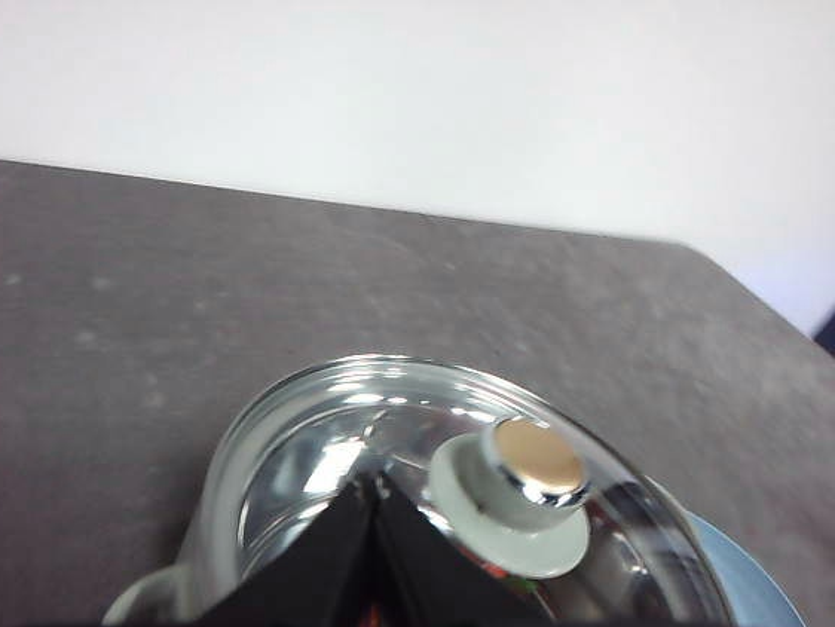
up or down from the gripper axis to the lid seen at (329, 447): down
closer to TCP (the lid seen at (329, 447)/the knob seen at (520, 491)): the knob
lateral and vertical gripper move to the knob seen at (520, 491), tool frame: 5.4 cm to the right, 6.0 cm down
